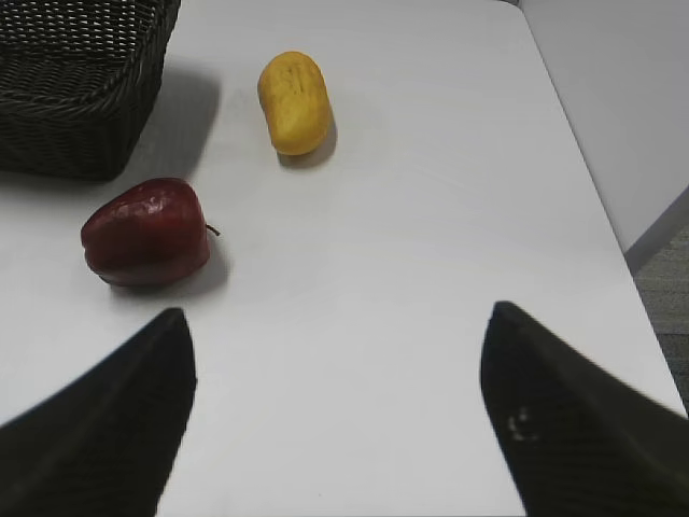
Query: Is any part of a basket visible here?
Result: Yes, part of one.
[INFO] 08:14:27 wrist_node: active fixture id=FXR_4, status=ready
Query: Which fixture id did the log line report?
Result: The log line reported fixture id FXR_4.
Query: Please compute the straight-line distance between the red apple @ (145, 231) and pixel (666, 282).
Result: ~139.5 centimeters
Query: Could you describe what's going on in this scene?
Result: A dark red fruit with a short stem and a yellow-orange oval fruit lie on a plain white surface, near a dark woven basket in the upper left corner. Two blurry dark gripper fingers reach in from the bottom corners, and neither is holding anything.
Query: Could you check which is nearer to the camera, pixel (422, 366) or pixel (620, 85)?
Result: That would be pixel (422, 366).
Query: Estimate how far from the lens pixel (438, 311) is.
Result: Somewhere near 38.0 centimeters.
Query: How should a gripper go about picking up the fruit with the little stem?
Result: Close gently around its widest part, keeping clear of the stem, so the smooth, rounded surface doesn't slip or bruise.
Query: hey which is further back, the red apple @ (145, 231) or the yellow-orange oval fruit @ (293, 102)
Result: Farther: the yellow-orange oval fruit
